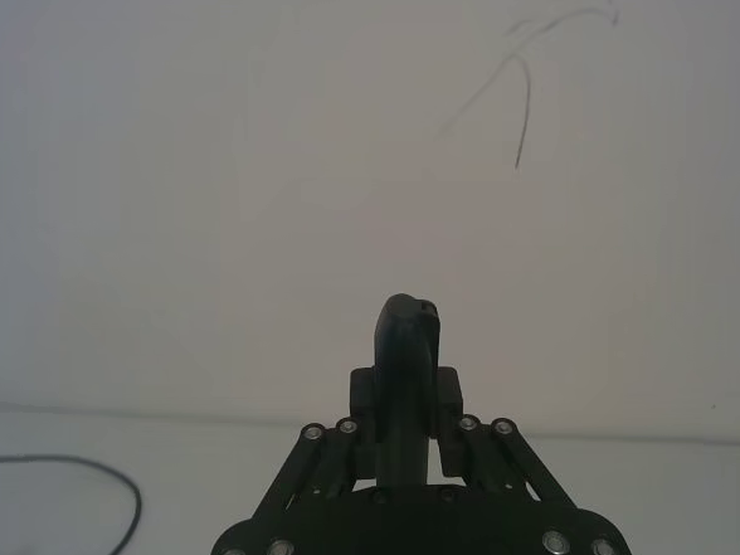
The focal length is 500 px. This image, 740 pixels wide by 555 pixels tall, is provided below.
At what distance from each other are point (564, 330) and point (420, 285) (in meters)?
0.13

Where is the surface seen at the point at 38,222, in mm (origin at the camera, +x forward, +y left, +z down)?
(421, 279, -47)

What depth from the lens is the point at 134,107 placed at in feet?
1.25

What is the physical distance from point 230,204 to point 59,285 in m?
0.18

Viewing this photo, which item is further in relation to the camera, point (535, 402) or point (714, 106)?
point (535, 402)

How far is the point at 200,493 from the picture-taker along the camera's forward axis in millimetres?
402

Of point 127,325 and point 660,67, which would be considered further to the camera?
point 127,325

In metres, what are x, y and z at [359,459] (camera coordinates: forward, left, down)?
(0.146, 0.003, 0.054)

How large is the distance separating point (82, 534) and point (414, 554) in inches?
14.79

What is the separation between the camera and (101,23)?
362 millimetres

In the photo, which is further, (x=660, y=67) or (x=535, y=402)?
(x=535, y=402)

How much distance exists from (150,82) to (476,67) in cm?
24.2

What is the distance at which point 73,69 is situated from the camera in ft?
1.23

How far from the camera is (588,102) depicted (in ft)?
1.17

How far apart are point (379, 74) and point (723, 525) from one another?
0.42 meters

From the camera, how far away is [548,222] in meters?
0.39

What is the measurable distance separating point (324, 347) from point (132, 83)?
26.0 centimetres

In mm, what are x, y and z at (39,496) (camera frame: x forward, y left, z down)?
(396, 263, 175)

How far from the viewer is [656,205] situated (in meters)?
0.38

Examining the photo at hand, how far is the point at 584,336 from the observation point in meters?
0.43

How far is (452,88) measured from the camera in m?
0.36
